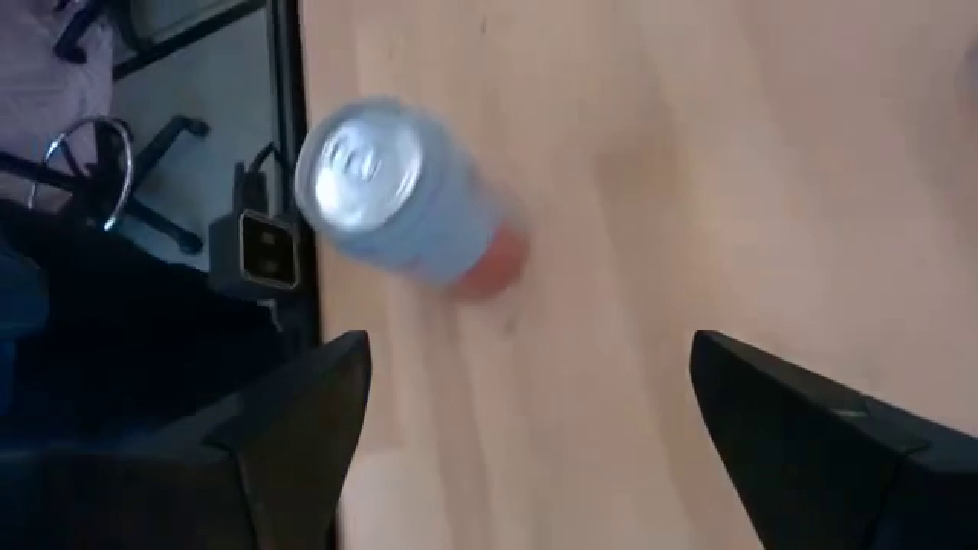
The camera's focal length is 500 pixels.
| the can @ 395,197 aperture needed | 6 cm |
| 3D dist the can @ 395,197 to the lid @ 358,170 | 2 cm |
